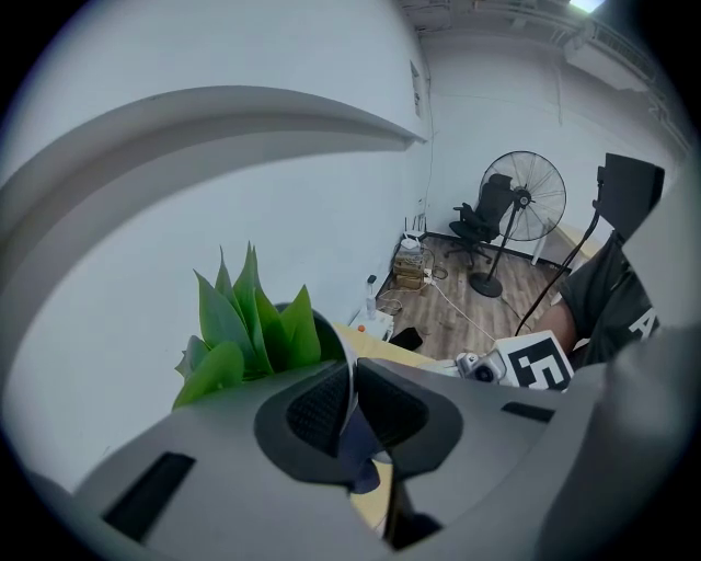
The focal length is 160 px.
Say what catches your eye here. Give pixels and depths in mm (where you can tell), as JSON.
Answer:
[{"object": "floor fan", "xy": [526, 197]}, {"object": "leaves", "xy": [251, 323]}, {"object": "office chair", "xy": [478, 219], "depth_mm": 1719}]

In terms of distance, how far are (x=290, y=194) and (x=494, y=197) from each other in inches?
95.51

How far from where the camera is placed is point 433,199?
2.195 meters

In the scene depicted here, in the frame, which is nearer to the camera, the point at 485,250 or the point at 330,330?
the point at 330,330

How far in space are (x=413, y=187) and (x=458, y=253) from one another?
3.766ft

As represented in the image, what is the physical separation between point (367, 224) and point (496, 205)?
1.869 metres

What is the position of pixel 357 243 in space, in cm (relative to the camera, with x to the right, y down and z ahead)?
(4.4, -23.9, 105.2)

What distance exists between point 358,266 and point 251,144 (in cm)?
91.7

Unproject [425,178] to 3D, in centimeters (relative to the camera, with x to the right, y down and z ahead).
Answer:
(106.4, -146.6, 201.4)

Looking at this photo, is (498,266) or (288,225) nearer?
(288,225)

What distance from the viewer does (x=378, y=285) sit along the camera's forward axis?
1.642 metres

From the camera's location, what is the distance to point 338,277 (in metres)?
0.947

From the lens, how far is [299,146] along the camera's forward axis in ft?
1.606

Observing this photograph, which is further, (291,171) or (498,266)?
(498,266)

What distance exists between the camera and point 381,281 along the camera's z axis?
1.713 meters

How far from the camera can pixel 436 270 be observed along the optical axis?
76.74 inches

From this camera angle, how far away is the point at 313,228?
2.233ft

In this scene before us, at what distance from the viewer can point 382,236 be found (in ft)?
4.639
